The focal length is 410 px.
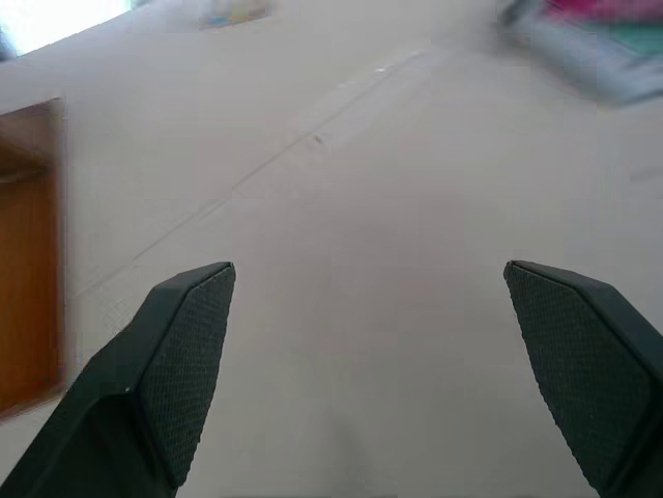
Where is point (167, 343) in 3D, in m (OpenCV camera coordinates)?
(-0.026, 0.015, 0.064)

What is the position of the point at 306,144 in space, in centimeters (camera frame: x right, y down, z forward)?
(-1.8, -7.4, 29.0)

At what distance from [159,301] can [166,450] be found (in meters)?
0.025

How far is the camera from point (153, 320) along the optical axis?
6.8 centimetres

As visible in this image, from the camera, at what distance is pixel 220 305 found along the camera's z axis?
0.092 metres

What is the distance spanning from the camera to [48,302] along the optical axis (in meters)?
0.219

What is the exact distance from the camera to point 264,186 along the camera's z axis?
0.879 feet

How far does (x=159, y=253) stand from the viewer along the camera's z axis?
9.52 inches

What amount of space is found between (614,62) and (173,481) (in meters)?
0.366

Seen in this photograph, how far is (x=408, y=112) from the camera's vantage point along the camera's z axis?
299 mm

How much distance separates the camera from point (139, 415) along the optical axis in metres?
0.058

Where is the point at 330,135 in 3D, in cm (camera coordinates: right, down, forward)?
(-0.1, -8.2, 29.3)

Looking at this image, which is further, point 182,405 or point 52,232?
point 52,232

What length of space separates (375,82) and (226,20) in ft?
0.738

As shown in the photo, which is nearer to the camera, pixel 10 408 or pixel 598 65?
pixel 10 408

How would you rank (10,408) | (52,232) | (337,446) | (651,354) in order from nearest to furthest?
1. (651,354)
2. (337,446)
3. (10,408)
4. (52,232)

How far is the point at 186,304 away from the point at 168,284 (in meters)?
0.010

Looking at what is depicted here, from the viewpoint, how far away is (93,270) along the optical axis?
0.239 meters

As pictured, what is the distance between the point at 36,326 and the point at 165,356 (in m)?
0.196

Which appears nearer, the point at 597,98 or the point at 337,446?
the point at 337,446

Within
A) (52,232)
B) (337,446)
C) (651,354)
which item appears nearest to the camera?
(651,354)

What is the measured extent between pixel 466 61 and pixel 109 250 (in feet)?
0.994

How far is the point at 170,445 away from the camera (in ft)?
0.213
